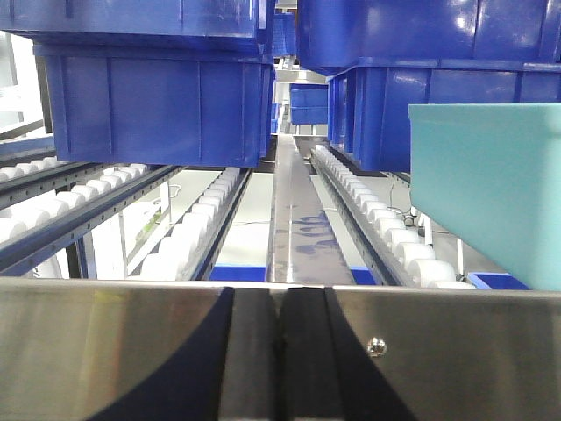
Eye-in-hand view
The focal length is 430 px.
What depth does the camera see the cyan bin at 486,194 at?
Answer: Around 29.4 cm
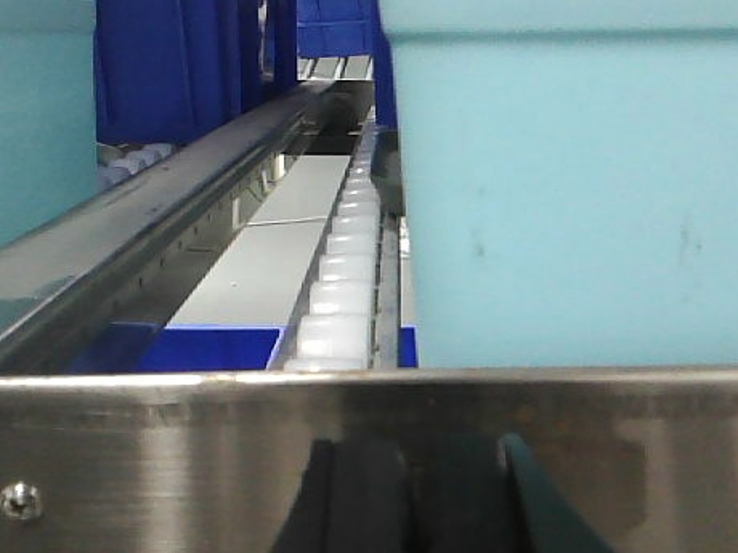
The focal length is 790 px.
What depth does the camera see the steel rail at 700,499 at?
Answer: Around 19.5 cm
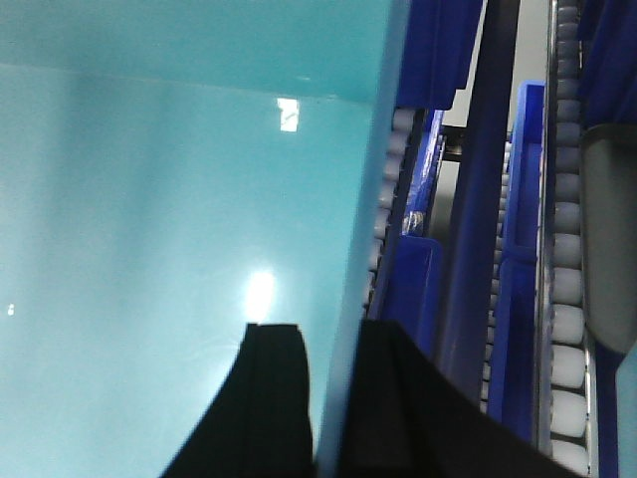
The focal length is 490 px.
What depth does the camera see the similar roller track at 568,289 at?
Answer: Around 42.3 cm
